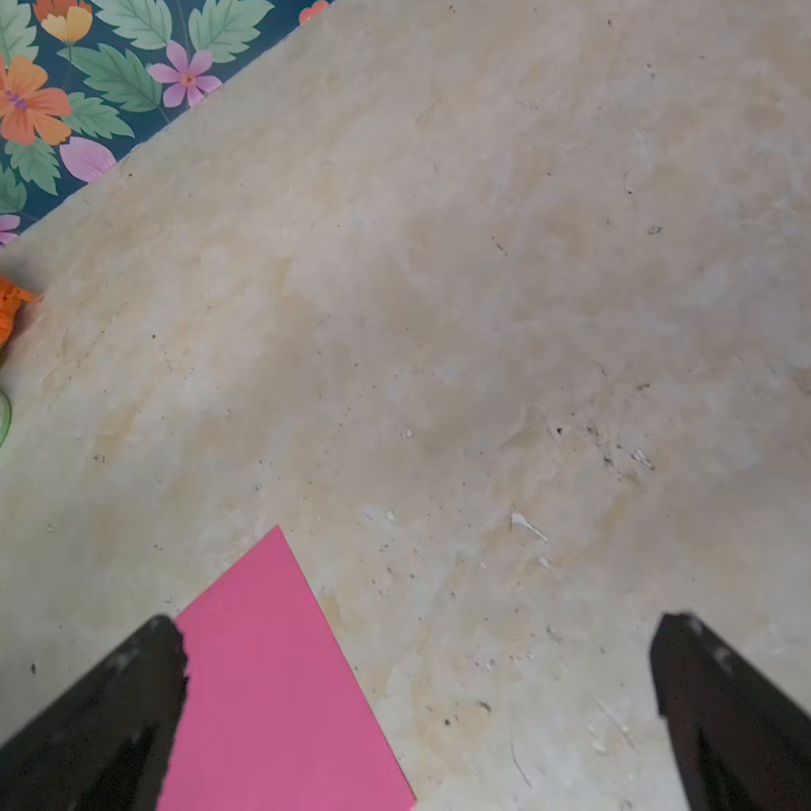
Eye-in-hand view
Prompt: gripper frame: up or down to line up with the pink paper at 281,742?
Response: down

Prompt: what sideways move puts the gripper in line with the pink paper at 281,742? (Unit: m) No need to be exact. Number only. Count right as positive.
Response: -0.07

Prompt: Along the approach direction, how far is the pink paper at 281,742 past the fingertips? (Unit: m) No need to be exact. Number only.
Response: 0.08

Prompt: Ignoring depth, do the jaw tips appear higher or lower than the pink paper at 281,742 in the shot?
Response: higher

